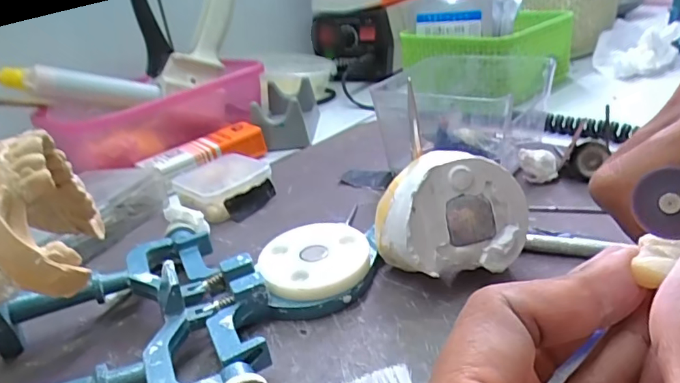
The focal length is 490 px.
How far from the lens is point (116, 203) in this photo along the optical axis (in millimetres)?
321

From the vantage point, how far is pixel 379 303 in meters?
0.229

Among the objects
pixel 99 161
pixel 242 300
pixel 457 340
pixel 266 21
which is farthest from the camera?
pixel 266 21

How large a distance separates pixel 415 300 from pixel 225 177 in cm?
17.6

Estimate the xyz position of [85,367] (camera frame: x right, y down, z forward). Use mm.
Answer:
(-112, 77, 218)

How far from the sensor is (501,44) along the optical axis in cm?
42.0

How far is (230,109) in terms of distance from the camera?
472 millimetres

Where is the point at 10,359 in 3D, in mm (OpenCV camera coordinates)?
(-151, 77, 227)

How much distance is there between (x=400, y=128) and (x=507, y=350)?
287 millimetres

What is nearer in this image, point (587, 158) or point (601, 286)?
point (601, 286)

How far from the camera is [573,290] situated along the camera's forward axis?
0.117 m

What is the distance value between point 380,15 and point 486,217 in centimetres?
42.8

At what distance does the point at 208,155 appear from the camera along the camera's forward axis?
388 millimetres

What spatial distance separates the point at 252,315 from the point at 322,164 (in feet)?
0.597

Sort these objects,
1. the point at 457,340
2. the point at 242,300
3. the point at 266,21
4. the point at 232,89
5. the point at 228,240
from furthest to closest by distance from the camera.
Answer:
the point at 266,21 → the point at 232,89 → the point at 228,240 → the point at 242,300 → the point at 457,340

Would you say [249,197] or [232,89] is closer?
[249,197]

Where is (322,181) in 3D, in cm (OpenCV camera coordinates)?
(-1.3, -0.7, 36.1)

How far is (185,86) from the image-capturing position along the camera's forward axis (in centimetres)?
43.6

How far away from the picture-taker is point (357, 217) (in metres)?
0.311

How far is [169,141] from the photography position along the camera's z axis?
0.436m

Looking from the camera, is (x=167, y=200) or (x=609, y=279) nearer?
(x=609, y=279)

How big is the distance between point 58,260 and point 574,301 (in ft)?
0.489

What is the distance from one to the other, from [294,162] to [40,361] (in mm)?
224
